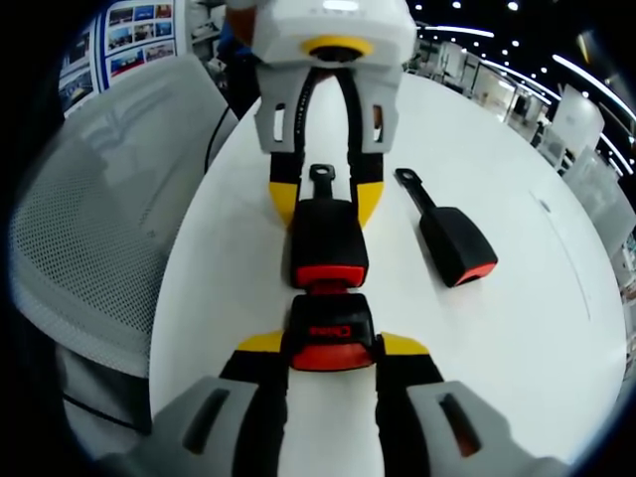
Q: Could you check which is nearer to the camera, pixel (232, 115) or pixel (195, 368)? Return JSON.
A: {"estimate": "pixel (195, 368)"}
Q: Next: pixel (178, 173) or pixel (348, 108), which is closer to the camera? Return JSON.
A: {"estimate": "pixel (348, 108)"}
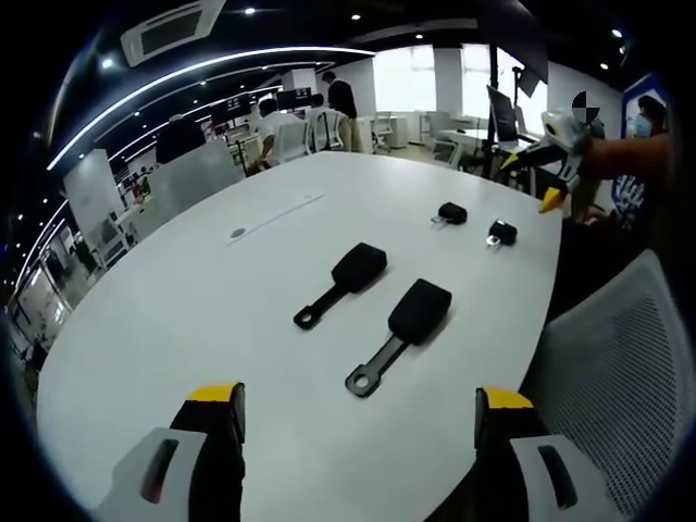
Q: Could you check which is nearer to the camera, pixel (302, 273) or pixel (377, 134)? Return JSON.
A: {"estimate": "pixel (302, 273)"}
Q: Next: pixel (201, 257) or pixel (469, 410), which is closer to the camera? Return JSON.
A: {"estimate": "pixel (469, 410)"}
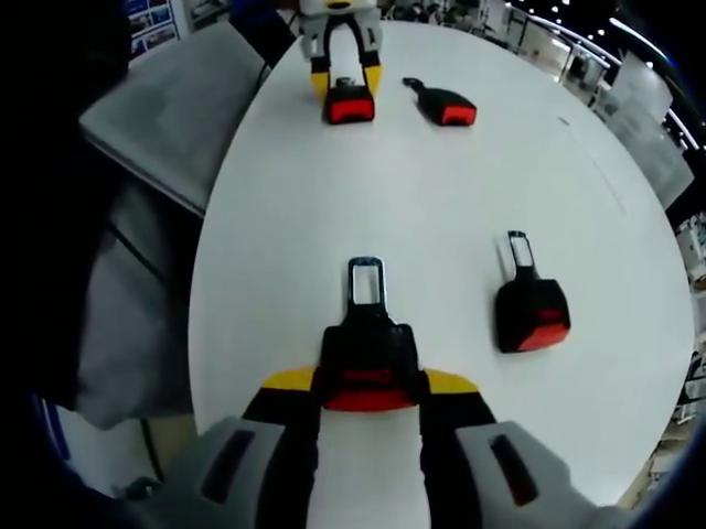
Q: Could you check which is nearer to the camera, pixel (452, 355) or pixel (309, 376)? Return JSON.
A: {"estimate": "pixel (309, 376)"}
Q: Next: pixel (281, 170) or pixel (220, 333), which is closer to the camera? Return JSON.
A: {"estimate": "pixel (220, 333)"}
